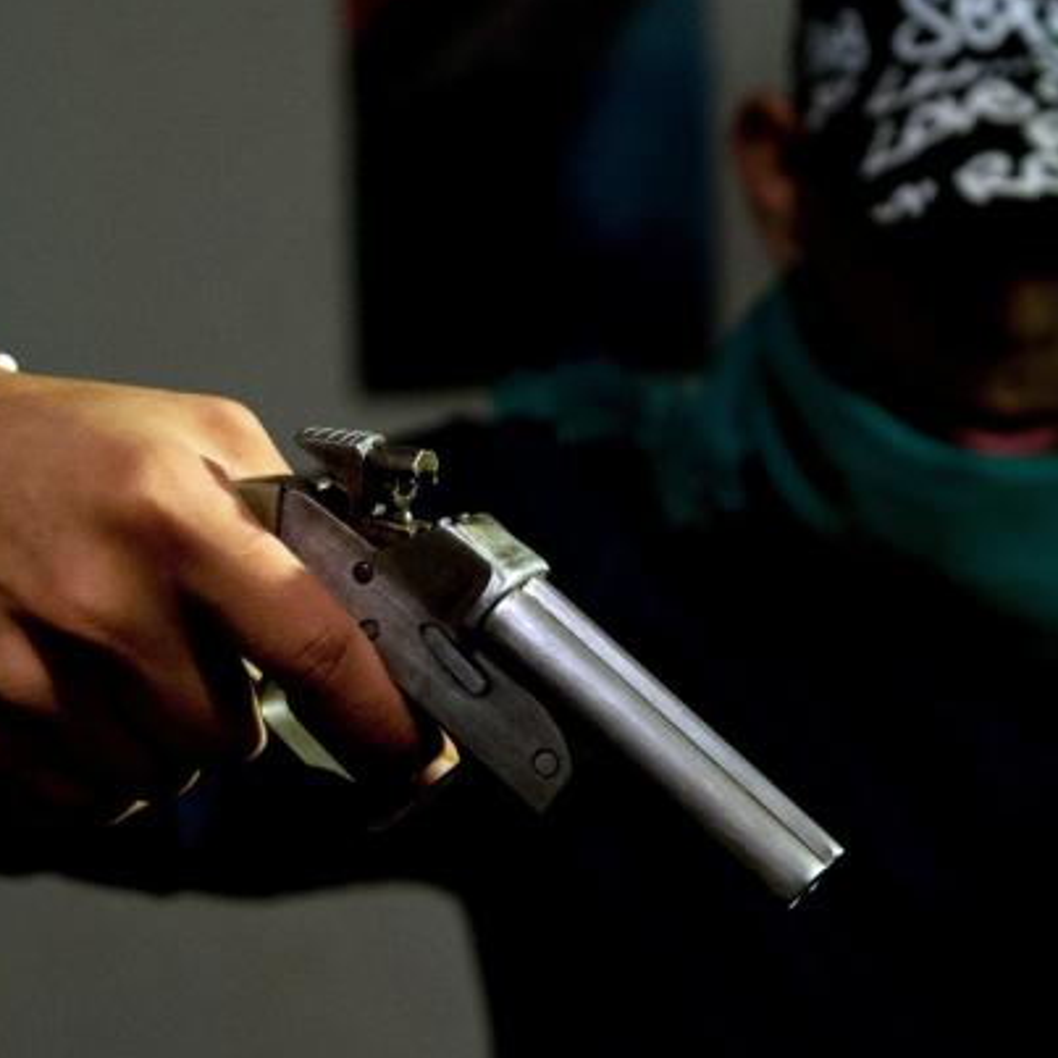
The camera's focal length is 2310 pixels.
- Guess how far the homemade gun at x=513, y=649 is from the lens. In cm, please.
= 54.0
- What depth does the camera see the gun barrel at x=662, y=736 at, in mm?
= 530
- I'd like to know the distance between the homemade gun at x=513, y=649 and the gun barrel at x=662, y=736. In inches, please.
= 1.6
